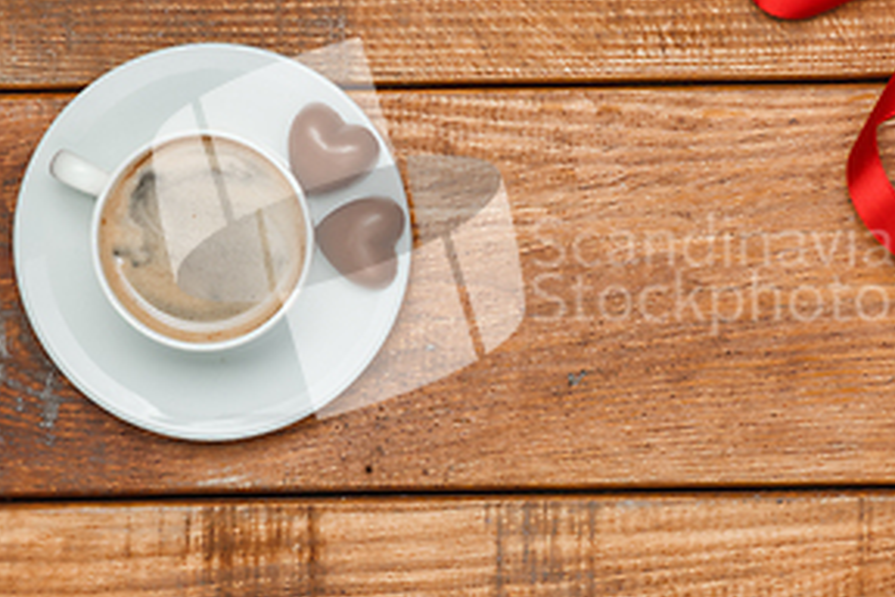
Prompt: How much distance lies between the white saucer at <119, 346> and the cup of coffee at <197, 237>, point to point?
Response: 5.1 centimeters.

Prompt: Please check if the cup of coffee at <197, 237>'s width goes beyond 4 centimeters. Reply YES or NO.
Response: YES.

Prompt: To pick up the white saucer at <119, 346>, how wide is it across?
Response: 15.0 centimeters.

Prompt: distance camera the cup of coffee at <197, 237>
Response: 51.7 centimeters.

